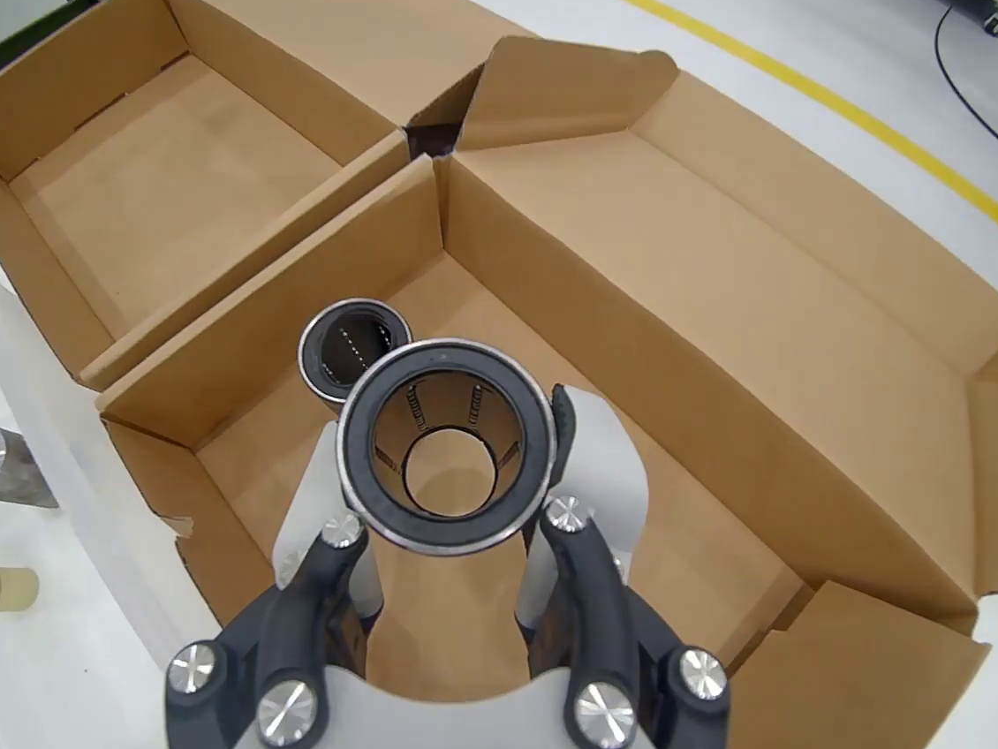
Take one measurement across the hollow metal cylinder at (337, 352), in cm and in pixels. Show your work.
Physical size ≈ 5.0 cm
Endpoints: (306, 383), (388, 304)
Apparent size = sqrt((388 - 306)^2 + (383 - 304)^2) = 114 px
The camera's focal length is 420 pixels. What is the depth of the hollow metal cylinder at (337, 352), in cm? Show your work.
Distance from the camera = focal length * physical size / apparent size = 420 * 5.0 / 114 = 18.4 cm
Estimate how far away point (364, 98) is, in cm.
23.8
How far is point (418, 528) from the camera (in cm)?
9.6
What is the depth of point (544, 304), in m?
0.239
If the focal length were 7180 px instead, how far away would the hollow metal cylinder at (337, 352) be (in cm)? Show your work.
Distance from the camera = focal length * physical size / apparent size = 7180 * 5.0 / 114 = 314.9 cm
